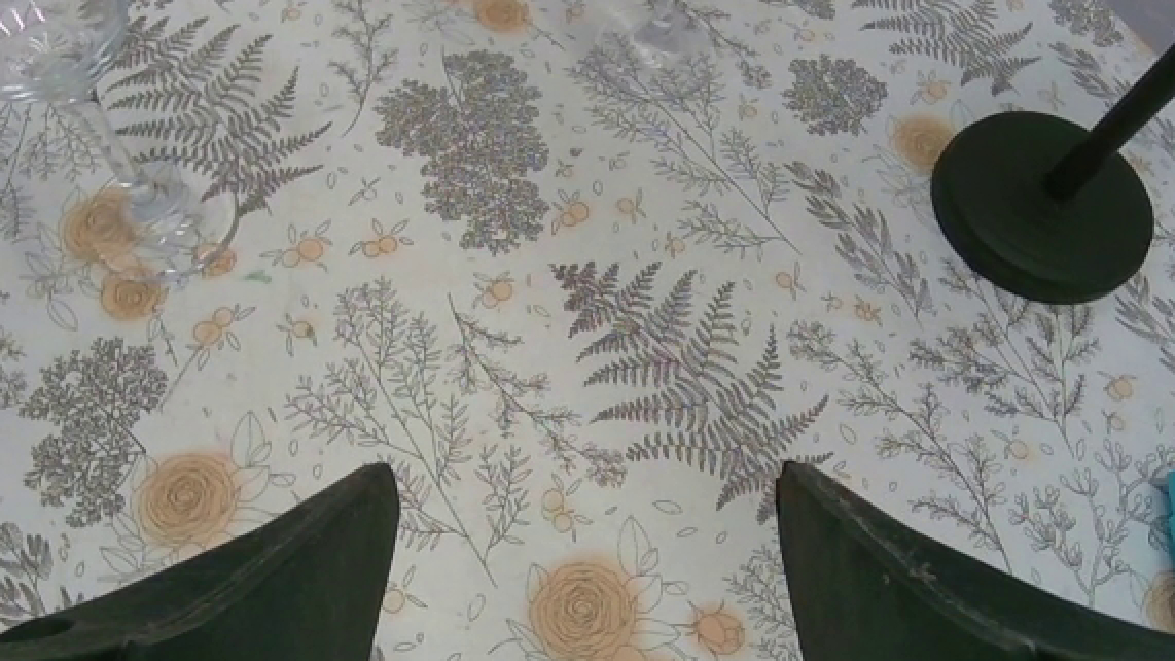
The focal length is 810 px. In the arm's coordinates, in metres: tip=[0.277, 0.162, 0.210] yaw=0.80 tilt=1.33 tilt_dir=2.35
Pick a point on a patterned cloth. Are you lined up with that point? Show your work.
Patterned cloth: pixel (562, 283)
Where the gripper would land if it went straight down: (548, 640)
Error right in the image ≈ 0.002 m
Error up in the image ≈ 0.165 m
Image right, in the arm's axes = (cos(yaw), sin(yaw)) = (cos(0.80), sin(0.80)) = (0.697, 0.717)
Image up, in the arm's axes = (-sin(yaw), cos(yaw)) = (-0.717, 0.697)
Move = error right · image right + error up · image up = 0.002 · (0.697, 0.717) + 0.165 · (-0.717, 0.697) = (-0.117, 0.116) m
New position = tip + move = (0.277, 0.162) + (-0.117, 0.116) = (0.160, 0.278) m
Distance to move = √((-0.117)² + 0.116²) = 0.165 m
Lined up (within 0.02 m)? 0.165 ≥ 0.02, so no
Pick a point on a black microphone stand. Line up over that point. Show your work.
Black microphone stand: pixel (1042, 206)
Where the gripper would land if it went straight down: (548, 640)
Error right in the image ≈ 0.246 m
Error up in the image ≈ 0.214 m
Image right, in the arm's axes = (cos(yaw), sin(yaw)) = (cos(0.80), sin(0.80)) = (0.697, 0.717)
Image up, in the arm's axes = (-sin(yaw), cos(yaw)) = (-0.717, 0.697)
Move = error right · image right + error up · image up = 0.246 · (0.697, 0.717) + 0.214 · (-0.717, 0.697) = (0.018, 0.326) m
New position = tip + move = (0.277, 0.162) + (0.018, 0.326) = (0.295, 0.488) m
Distance to move = √(0.018² + 0.326²) = 0.326 m
Lined up before the move (within 0.02 m)? 0.326 ≥ 0.02, so no
